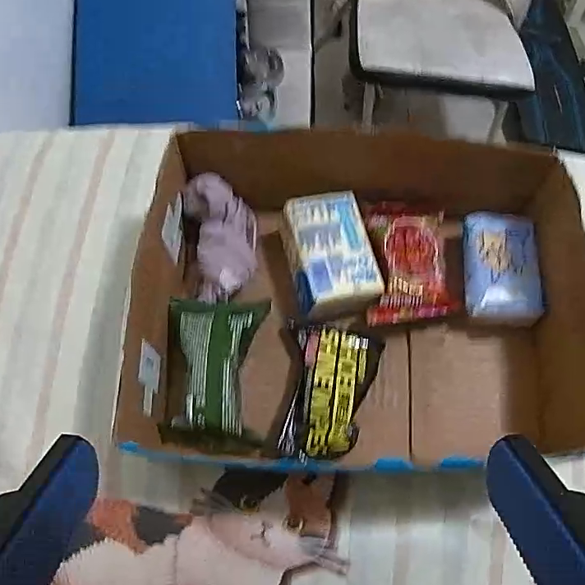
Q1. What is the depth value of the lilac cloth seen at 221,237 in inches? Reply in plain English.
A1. As far as I can tell, the lilac cloth seen at 221,237 is 15.8 inches from the camera.

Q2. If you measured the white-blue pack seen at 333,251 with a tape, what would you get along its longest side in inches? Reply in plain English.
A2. The maximum extent of the white-blue pack seen at 333,251 is roughly 4.0 inches.

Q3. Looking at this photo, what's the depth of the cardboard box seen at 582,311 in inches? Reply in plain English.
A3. Relative to the camera, the cardboard box seen at 582,311 sits at a depth of 13.4 inches.

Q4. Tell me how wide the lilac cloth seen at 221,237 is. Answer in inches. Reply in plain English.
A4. For the lilac cloth seen at 221,237, the width is 2.1 inches.

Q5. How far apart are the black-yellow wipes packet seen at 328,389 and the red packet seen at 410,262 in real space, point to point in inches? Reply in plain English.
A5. A straight line from the black-yellow wipes packet seen at 328,389 to the red packet seen at 410,262 would be 5.0 inches long.

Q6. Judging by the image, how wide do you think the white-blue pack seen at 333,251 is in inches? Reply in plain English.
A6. The physical width of the white-blue pack seen at 333,251 comes out to 2.6 inches.

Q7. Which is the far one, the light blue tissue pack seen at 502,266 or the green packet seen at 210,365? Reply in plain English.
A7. From the camera's viewpoint, the farther of the light blue tissue pack seen at 502,266 and the green packet seen at 210,365 is the light blue tissue pack.

